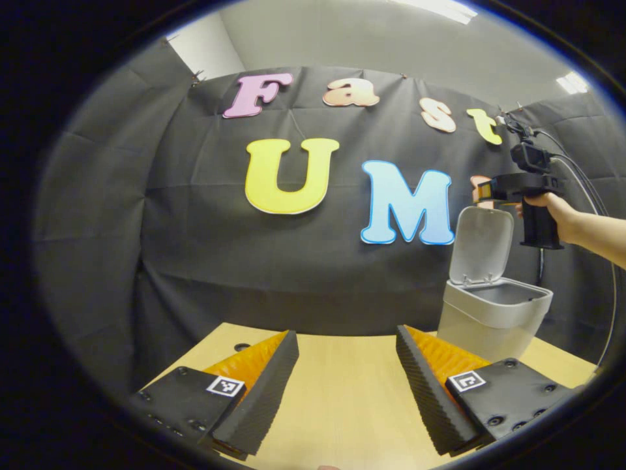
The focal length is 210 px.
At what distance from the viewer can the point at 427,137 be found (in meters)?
0.744

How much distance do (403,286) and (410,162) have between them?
1.860ft

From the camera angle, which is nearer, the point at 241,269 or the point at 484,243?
the point at 484,243

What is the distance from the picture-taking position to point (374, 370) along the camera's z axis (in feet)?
1.435

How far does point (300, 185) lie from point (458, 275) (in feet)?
1.989

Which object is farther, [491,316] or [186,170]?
[186,170]

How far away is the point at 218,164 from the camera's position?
73.0 cm

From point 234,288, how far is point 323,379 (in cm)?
47.2

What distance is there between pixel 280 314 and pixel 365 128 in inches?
35.34

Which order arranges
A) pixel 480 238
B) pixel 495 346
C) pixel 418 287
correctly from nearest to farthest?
pixel 495 346 → pixel 480 238 → pixel 418 287

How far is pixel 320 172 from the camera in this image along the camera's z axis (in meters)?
0.711

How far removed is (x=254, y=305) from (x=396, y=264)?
542 mm

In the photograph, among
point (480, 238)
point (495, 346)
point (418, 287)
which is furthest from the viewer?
point (418, 287)

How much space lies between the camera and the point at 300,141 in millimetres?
755

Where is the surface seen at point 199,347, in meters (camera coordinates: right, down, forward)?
(-0.379, 0.392, 0.498)

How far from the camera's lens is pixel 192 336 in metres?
0.752

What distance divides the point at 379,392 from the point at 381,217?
0.615m

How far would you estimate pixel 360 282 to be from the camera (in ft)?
2.219

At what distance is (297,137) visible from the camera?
0.754 metres

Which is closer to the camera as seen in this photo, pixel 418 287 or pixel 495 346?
pixel 495 346

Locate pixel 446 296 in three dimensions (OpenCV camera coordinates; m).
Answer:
(0.314, 0.168, 0.402)

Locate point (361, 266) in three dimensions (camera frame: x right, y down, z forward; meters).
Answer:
(0.162, 0.121, 0.678)

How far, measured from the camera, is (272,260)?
2.288ft
